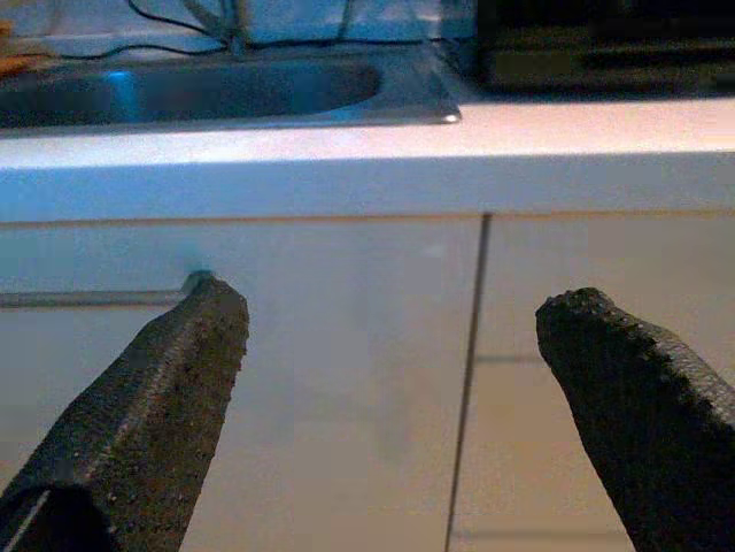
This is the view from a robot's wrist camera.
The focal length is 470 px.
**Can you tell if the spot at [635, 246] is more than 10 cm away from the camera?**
yes

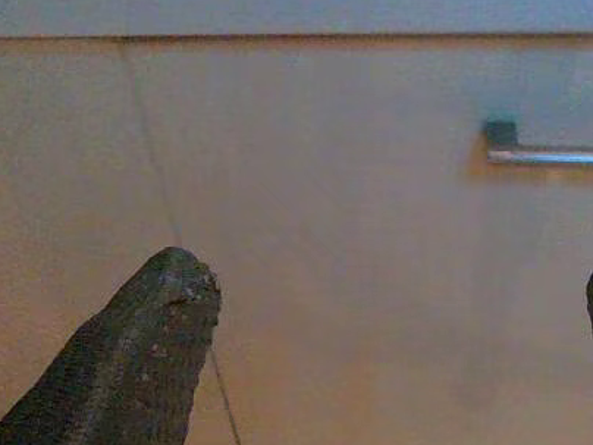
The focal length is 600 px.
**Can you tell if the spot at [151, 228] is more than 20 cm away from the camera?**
yes

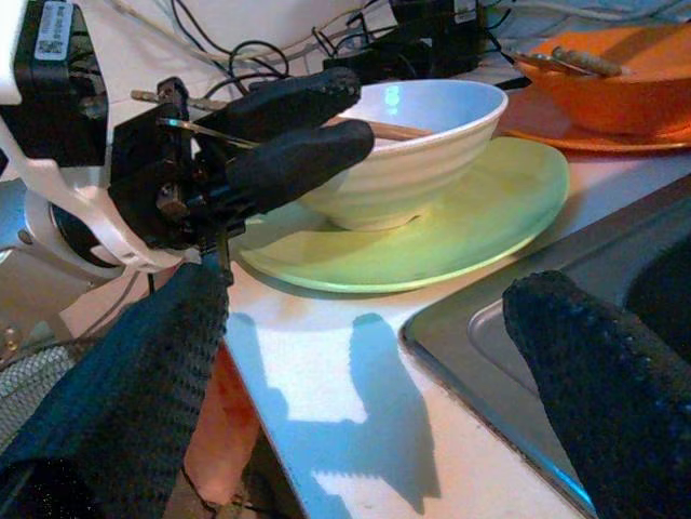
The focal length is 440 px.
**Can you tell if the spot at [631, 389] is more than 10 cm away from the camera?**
no

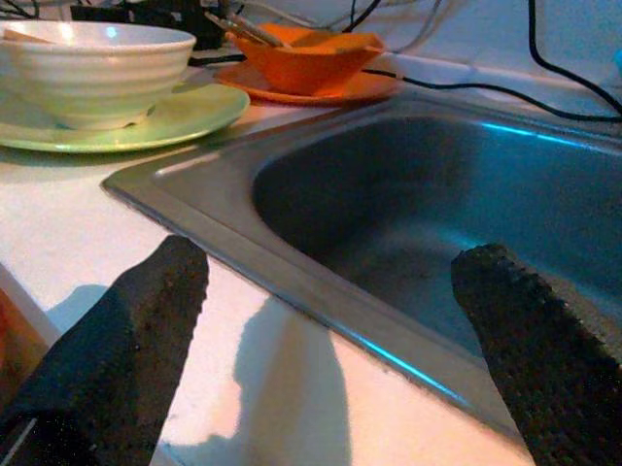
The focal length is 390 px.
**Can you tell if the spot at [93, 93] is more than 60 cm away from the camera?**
no

